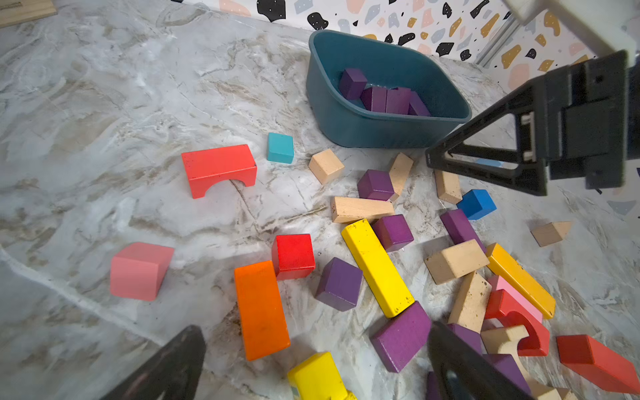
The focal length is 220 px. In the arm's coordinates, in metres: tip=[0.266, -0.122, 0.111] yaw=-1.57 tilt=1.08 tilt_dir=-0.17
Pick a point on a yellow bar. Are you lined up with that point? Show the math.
Yellow bar: at (394, 297)
Spot straight below the gripper: (285, 343)
Offset right in the image ≈ 0.101 m
Offset up in the image ≈ 0.037 m
Image right, in the arm's axes = (cos(yaw), sin(yaw)) = (cos(-1.57), sin(-1.57)) = (0.001, -1.000)
Image up, in the arm's axes = (-sin(yaw), cos(yaw)) = (1.000, 0.001)
Move = offset right × image right + offset up × image up = 0.101 × (0.001, -1.000) + 0.037 × (1.000, 0.001) = (0.037, -0.101) m
New position = tip + move = (0.266, -0.122) + (0.037, -0.101) = (0.303, -0.223) m
Length of the move = √(0.037² + (-0.101)²) = 0.108 m
Lined up (within 0.02 m)? 0.108 ≥ 0.02, so no
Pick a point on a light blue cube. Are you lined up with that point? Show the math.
Light blue cube: at (281, 142)
Spot straight below the gripper: (285, 343)
Offset right in the image ≈ -0.017 m
Offset up in the image ≈ 0.183 m
Image right, in the arm's axes = (cos(yaw), sin(yaw)) = (cos(-1.57), sin(-1.57)) = (0.001, -1.000)
Image up, in the arm's axes = (-sin(yaw), cos(yaw)) = (1.000, 0.001)
Move = offset right × image right + offset up × image up = -0.017 × (0.001, -1.000) + 0.183 × (1.000, 0.001) = (0.183, 0.017) m
New position = tip + move = (0.266, -0.122) + (0.183, 0.017) = (0.449, -0.105) m
Length of the move = √(0.183² + 0.017²) = 0.184 m
Lined up (within 0.02 m)? 0.184 ≥ 0.02, so no
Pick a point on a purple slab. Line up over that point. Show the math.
Purple slab: at (398, 340)
Spot straight below the gripper: (285, 343)
Offset right in the image ≈ 0.100 m
Offset up in the image ≈ 0.005 m
Image right, in the arm's axes = (cos(yaw), sin(yaw)) = (cos(-1.57), sin(-1.57)) = (0.001, -1.000)
Image up, in the arm's axes = (-sin(yaw), cos(yaw)) = (1.000, 0.001)
Move = offset right × image right + offset up × image up = 0.100 × (0.001, -1.000) + 0.005 × (1.000, 0.001) = (0.005, -0.100) m
New position = tip + move = (0.266, -0.122) + (0.005, -0.100) = (0.271, -0.222) m
Length of the move = √(0.005² + (-0.100)²) = 0.100 m
Lined up already (within 0.02 m)? 0.100 ≥ 0.02, so no
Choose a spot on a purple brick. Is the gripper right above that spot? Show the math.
Purple brick: at (392, 229)
Spot straight below the gripper: (285, 343)
Offset right in the image ≈ 0.100 m
Offset up in the image ≈ 0.094 m
Image right, in the arm's axes = (cos(yaw), sin(yaw)) = (cos(-1.57), sin(-1.57)) = (0.001, -1.000)
Image up, in the arm's axes = (-sin(yaw), cos(yaw)) = (1.000, 0.001)
Move = offset right × image right + offset up × image up = 0.100 × (0.001, -1.000) + 0.094 × (1.000, 0.001) = (0.094, -0.100) m
New position = tip + move = (0.266, -0.122) + (0.094, -0.100) = (0.360, -0.222) m
Length of the move = √(0.094² + (-0.100)²) = 0.137 m
Lined up (within 0.02 m)? 0.137 ≥ 0.02, so no
